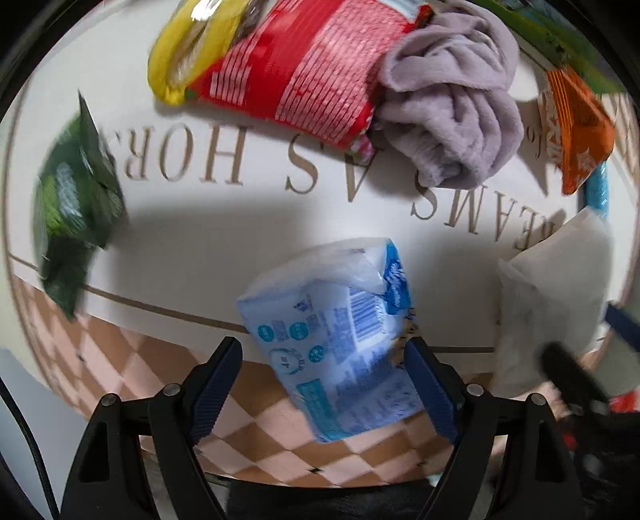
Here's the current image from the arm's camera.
Range to the lilac cloth at column 452, row 100? [mm] Number only.
Answer:
63
Under 40 millimetres from the camera, the spot at pixel column 189, row 398? Write 1 for yes and 0 for no.
Answer:
0
how far between the lilac cloth at column 452, row 100 and the red packet at column 303, row 67
[mm] Number only.
Answer:
53
Which of these is closer to the viewer: the spot at pixel column 220, row 182 or the red packet at column 303, row 67?
Answer:
red packet at column 303, row 67
how about the spot at pixel column 128, row 193, is it farther than 200 millimetres from the camera
Write 1 for yes and 0 for no.
Answer:
0
If you stretched a string from the spot at pixel column 470, row 168 straight to the spot at pixel column 128, row 193, how long would it be? [mm] Number only.
Answer:
158
What's the z-distance of the spot at pixel column 323, row 455 from the camera? [mm] Number only.
Answer:
166
